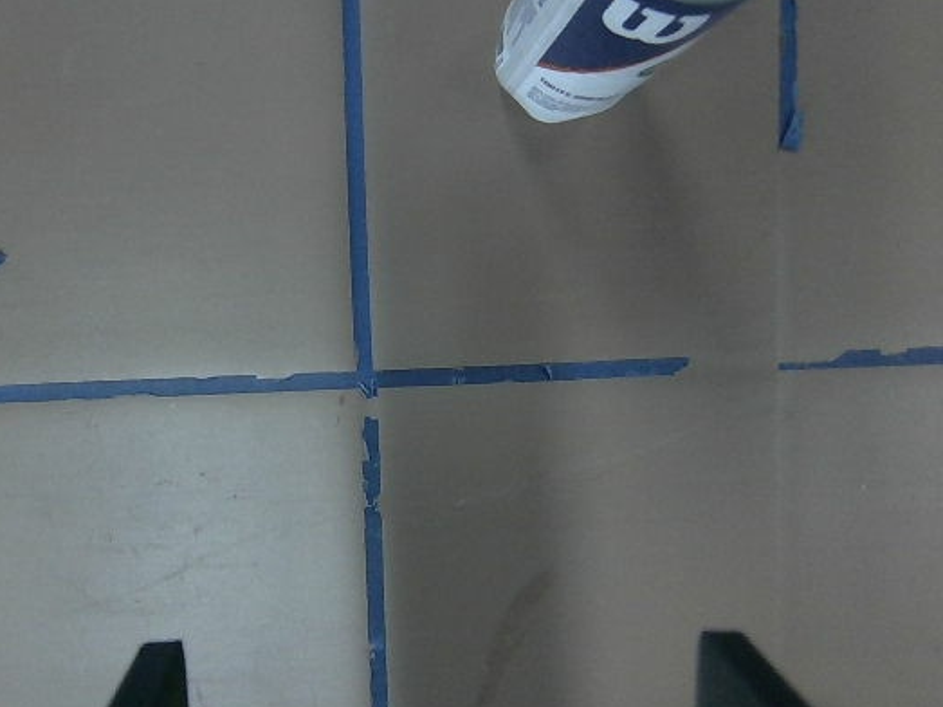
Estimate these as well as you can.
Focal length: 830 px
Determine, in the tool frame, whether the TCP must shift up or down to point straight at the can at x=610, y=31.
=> up
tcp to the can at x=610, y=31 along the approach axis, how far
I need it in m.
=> ~0.171 meters
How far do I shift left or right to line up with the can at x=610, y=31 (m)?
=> 0.078 meters to the right
